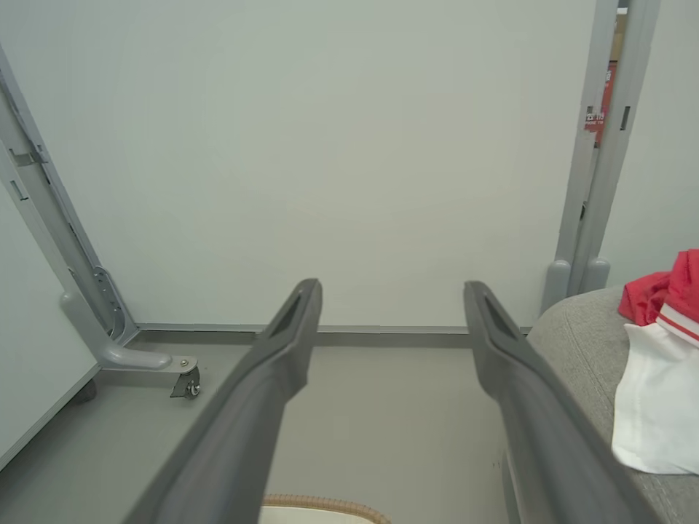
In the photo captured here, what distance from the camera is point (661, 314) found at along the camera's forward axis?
0.263 m

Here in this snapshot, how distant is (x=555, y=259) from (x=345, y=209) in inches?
15.44

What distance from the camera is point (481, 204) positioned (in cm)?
60.8

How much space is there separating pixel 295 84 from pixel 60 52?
0.413 m

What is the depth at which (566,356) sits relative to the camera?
1.072 ft

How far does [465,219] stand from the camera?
62.5 centimetres

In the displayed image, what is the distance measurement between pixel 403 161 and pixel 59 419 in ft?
2.686

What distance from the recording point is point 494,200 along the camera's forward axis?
0.601 meters

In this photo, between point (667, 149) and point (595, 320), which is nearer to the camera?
point (595, 320)

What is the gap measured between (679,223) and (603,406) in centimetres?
49.5

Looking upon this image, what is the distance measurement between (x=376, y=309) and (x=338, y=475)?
0.309 m

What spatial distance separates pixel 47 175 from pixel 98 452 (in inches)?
20.78

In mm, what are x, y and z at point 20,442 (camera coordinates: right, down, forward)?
(-534, 294, 596)

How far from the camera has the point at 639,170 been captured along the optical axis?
536mm

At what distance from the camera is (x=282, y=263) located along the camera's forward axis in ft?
2.429

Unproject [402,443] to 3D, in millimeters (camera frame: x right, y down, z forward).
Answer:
(87, 298, 580)

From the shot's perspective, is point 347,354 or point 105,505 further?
point 347,354

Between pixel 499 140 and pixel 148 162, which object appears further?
pixel 148 162

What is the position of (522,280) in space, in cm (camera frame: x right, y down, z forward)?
(32.6, 3.5, 64.9)

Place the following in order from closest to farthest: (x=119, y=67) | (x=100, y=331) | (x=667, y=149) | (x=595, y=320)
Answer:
(x=595, y=320)
(x=667, y=149)
(x=119, y=67)
(x=100, y=331)

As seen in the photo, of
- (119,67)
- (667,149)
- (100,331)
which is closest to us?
(667,149)

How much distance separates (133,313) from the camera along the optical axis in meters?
0.874

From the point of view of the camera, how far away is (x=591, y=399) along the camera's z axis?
0.277 meters
